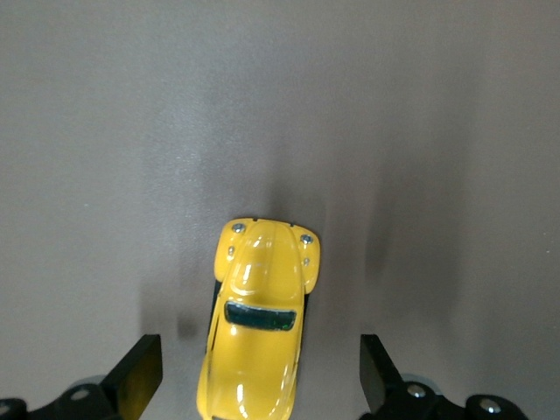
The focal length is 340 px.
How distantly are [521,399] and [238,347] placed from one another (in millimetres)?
156

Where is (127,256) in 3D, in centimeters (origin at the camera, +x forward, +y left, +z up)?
(16.5, 7.6, -2.1)

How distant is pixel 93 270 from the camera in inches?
6.51

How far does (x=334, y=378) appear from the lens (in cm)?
17.5

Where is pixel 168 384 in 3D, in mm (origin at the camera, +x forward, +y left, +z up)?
(172, 58, -87)

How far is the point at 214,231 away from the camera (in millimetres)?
166

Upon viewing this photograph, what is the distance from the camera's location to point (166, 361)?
17.1cm

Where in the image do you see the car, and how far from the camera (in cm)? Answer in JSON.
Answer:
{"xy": [259, 318], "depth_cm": 13.9}

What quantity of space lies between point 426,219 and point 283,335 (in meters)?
0.091

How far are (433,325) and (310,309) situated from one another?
0.065m

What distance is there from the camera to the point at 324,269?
0.170 meters

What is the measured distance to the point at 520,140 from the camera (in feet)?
0.546

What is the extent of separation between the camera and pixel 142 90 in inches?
6.25

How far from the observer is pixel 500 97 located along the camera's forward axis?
0.165 metres

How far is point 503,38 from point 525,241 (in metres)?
0.101
